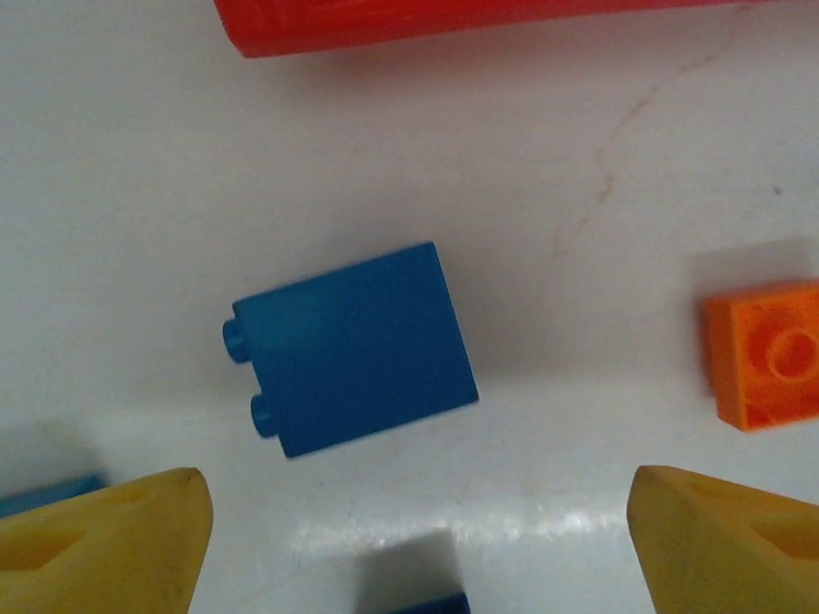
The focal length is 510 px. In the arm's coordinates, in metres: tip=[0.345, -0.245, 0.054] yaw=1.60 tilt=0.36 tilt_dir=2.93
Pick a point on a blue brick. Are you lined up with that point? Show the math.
Blue brick: at (352, 352)
Spot straight below the gripper: (406, 430)
Error right in the picture ≈ -0.011 m
Error up in the picture ≈ 0.027 m
Picture right, in the arm's axes = (cos(yaw), sin(yaw)) = (cos(1.60), sin(1.60)) = (-0.029, 1.000)
Picture up, in the arm's axes = (-sin(yaw), cos(yaw)) = (-1.000, -0.029)
Move = error right × picture right + error up × picture up = -0.011 × (-0.029, 1.000) + 0.027 × (-1.000, -0.029) = (-0.027, -0.012) m
New position = tip + move = (0.345, -0.245) + (-0.027, -0.012) = (0.318, -0.257) m
Length of the move = √((-0.027)² + (-0.012)²) = 0.030 m
Lined up (within 0.02 m)? 0.030 ≥ 0.02, so no
